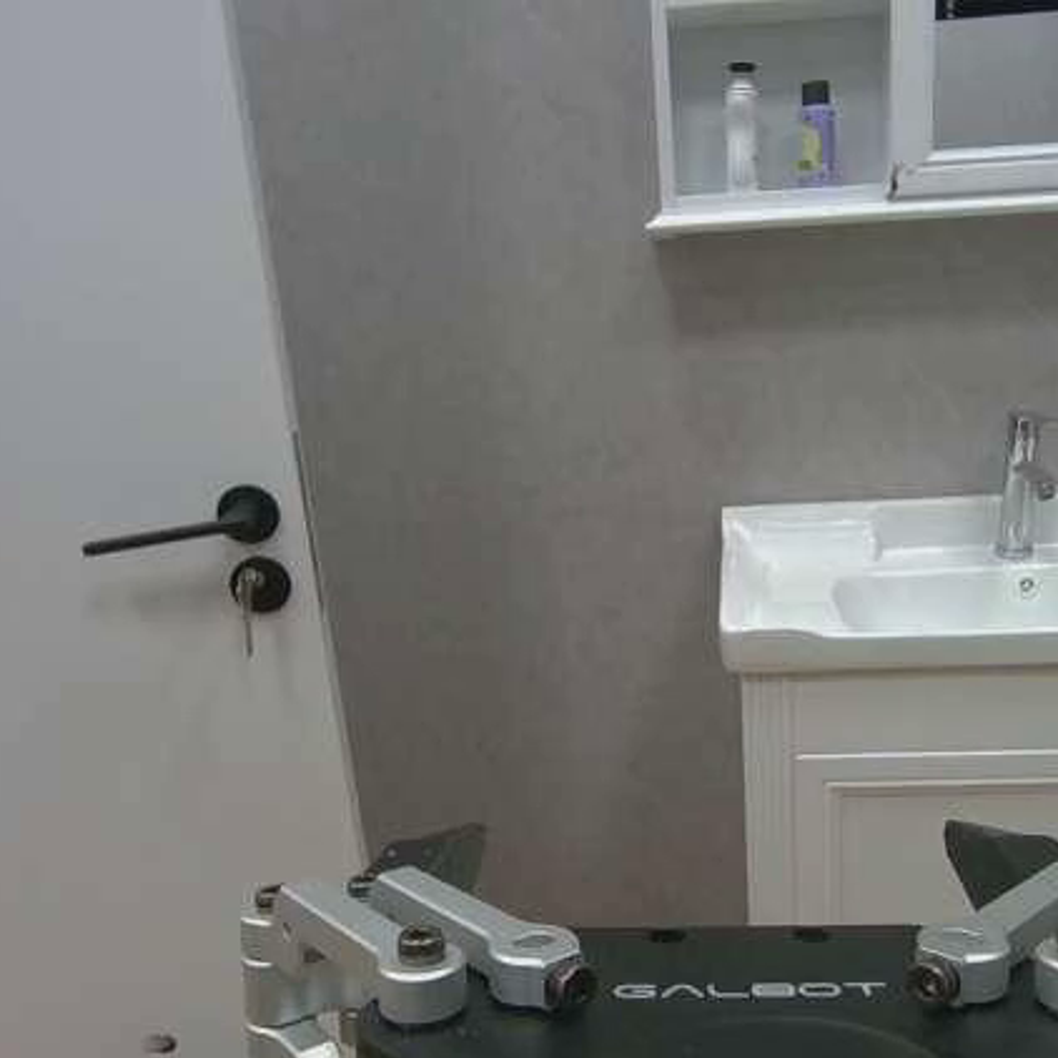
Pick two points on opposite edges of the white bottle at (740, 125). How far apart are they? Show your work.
True span ≈ 15.0 cm
Opposite edges: (740, 63), (742, 191)
Span in pixels = √((742 − 740)² + (191 − 63)²) = 128 px
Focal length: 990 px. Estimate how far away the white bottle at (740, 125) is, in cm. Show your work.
Depth = focal length × true span ÷ span in pixels = 990 × 15.0 ÷ 128 = 116.0 cm
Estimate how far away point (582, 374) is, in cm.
136.3
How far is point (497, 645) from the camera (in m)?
1.50
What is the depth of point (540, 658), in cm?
150.1
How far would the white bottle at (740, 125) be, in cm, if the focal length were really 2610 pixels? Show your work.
Depth = focal length × true span ÷ span in pixels = 2610 × 15.0 ÷ 128 = 305.9 cm
